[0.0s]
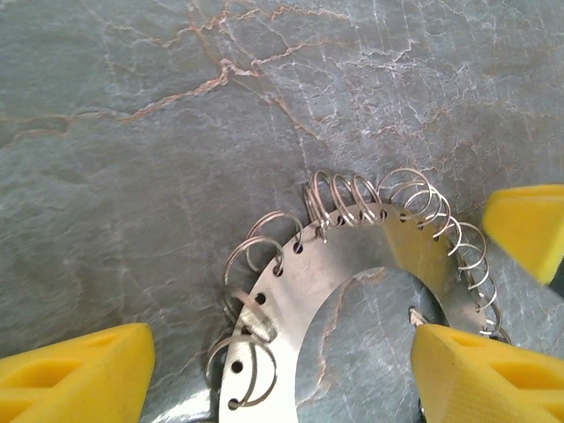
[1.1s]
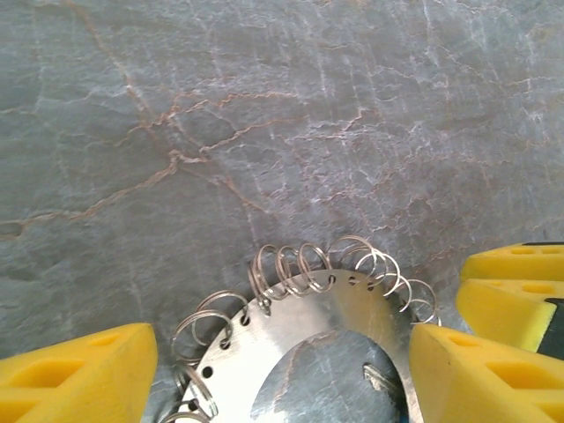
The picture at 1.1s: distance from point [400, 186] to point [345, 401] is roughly 4.6 inches
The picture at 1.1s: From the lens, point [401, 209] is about 7.7 inches away.
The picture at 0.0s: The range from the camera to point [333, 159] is 5.7 inches.
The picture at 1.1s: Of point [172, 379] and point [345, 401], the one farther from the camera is point [345, 401].
